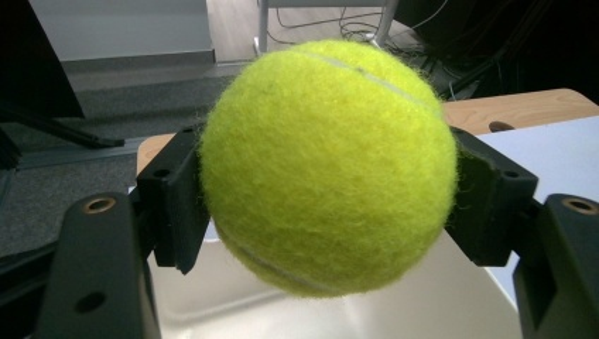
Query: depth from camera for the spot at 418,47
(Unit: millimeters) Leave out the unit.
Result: 2068
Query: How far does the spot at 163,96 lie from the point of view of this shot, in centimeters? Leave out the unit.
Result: 147.1
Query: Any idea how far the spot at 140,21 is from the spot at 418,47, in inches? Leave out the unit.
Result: 66.4
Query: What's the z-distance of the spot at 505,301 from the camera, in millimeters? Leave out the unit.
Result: 137
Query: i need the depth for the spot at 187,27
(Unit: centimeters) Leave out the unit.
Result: 145.9
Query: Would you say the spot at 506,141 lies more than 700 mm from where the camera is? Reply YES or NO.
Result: NO
